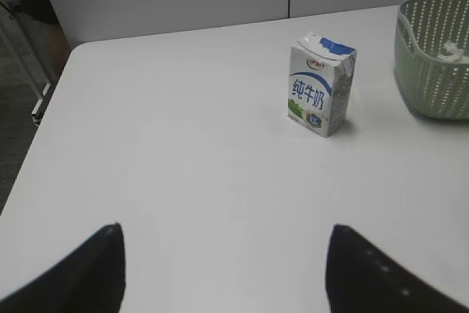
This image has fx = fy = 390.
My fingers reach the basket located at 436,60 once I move 9.1 inches right, 0.6 inches up and 13.0 inches forward.
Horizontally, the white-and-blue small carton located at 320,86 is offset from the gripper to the right.
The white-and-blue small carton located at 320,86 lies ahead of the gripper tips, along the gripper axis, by 13.1 inches.
